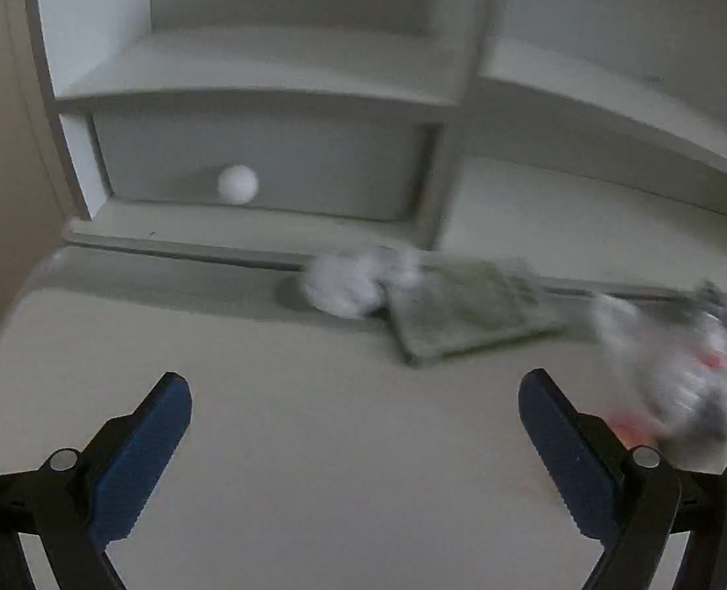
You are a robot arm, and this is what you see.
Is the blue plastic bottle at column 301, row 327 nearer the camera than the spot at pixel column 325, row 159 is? I can't see the blue plastic bottle here.
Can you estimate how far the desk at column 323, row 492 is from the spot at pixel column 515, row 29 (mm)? The spot at pixel column 515, row 29 and the desk at column 323, row 492 sit about 366 millimetres from each other.
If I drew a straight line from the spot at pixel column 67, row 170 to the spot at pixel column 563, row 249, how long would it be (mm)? The distance separating the spot at pixel column 67, row 170 and the spot at pixel column 563, row 249 is roughly 395 millimetres.
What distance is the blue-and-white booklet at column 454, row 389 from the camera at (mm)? I can't find the blue-and-white booklet in this picture.
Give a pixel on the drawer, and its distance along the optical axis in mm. column 257, row 170, 252 millimetres
